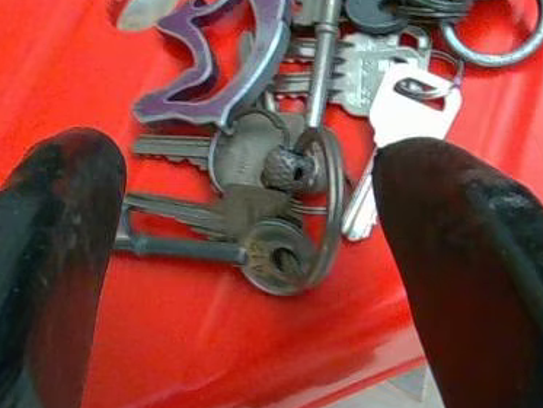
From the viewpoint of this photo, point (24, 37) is 20.5 cm away.
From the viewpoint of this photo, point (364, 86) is 15.2 cm away.
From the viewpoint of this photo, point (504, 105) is 14.5 cm away.
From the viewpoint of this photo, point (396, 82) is 14.8 cm away.
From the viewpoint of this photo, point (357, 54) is 15.5 cm away.
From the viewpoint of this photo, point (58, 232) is 6.6 cm away.
